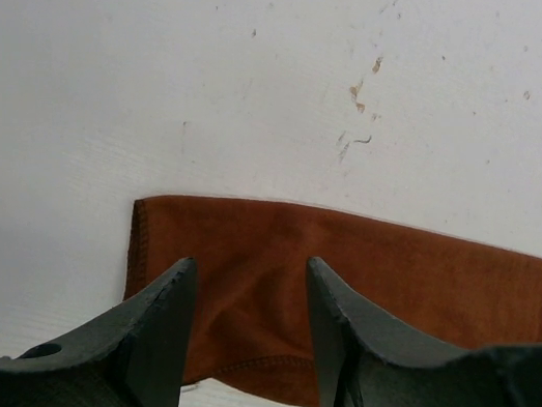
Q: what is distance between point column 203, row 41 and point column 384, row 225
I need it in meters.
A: 0.200
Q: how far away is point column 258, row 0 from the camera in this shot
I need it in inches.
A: 12.2
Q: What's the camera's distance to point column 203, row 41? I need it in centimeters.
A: 29.7
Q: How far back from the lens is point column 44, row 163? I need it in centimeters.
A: 26.4
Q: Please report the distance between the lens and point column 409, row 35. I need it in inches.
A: 13.7
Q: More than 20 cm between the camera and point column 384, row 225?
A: Yes.
